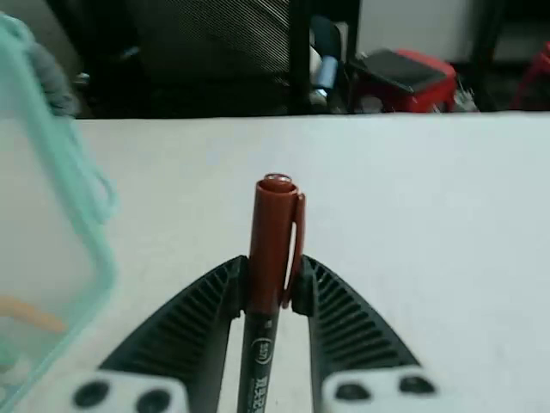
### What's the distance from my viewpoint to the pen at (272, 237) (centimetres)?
12.4 cm

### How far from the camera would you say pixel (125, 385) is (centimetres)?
7.4 cm

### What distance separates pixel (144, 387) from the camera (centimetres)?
7.4 cm

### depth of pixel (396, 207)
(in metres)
0.432 m

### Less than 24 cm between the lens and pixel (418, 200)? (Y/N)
N

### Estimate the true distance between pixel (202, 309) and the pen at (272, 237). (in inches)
1.3 in

